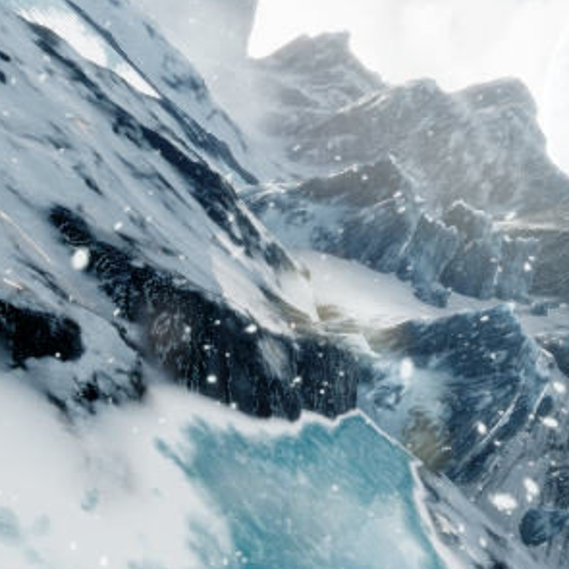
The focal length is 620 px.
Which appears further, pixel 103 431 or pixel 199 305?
pixel 199 305

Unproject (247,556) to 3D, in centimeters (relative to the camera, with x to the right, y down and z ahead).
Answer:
(-51, 378, 806)

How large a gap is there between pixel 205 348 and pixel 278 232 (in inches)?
804

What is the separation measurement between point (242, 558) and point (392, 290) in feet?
84.4

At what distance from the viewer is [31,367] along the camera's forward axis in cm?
733

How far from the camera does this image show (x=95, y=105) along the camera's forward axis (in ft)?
69.1

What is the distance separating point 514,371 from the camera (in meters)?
23.8

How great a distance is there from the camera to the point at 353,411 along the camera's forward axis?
18.5 metres

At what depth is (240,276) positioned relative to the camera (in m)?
18.6

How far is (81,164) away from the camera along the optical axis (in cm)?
1468

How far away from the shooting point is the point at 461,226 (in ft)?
134

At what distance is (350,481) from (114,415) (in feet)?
25.5

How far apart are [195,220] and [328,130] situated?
6486 centimetres

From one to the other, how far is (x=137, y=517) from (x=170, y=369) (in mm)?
3666

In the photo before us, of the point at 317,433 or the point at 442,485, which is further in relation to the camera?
the point at 442,485

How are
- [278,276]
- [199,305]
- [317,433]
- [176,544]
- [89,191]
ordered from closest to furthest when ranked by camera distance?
[176,544] → [199,305] → [89,191] → [317,433] → [278,276]

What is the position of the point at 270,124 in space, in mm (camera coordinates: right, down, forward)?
(-1448, -19292, 82775)

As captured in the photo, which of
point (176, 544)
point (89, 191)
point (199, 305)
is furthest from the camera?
point (89, 191)

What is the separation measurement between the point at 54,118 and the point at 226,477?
36.3ft

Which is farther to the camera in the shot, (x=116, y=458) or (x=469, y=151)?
(x=469, y=151)

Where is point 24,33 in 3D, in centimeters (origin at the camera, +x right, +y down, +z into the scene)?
(-819, -767, 2179)

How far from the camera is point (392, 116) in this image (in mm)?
80123

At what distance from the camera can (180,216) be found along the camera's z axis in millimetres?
19118
